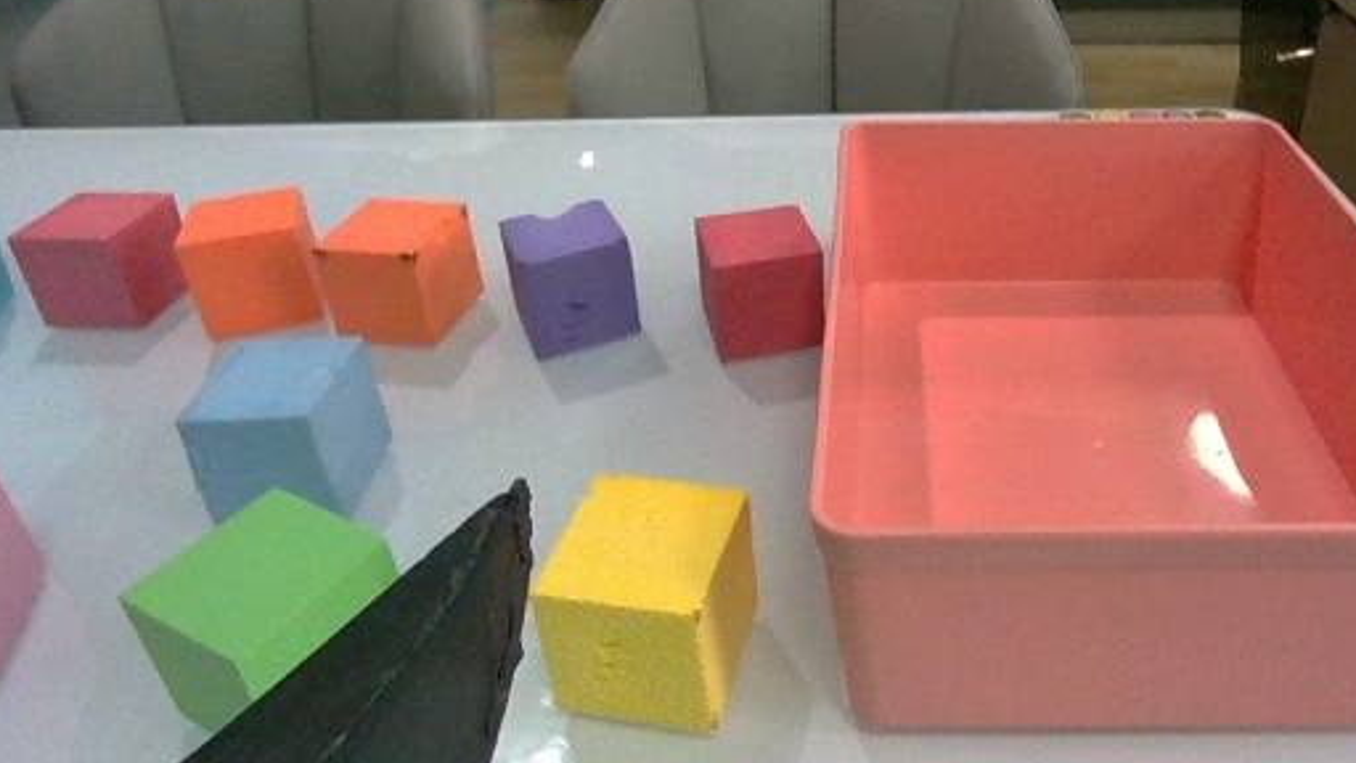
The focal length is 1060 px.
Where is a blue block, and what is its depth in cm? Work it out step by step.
Position in the image: (287, 414)
Edges: (181, 432), (388, 423)
Size in the image = √((388 − 181)² + (432 − 423)²) = 207 px
Actual size ≈ 8.8 cm
Depth = focal length × actual size / size in the image = 1060 × 8.8 / 207 = 45.1 cm
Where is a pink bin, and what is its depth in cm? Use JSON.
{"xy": [1140, 390], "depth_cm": 54.5}
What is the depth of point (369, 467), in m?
0.495
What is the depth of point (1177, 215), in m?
0.618
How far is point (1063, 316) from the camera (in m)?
0.604
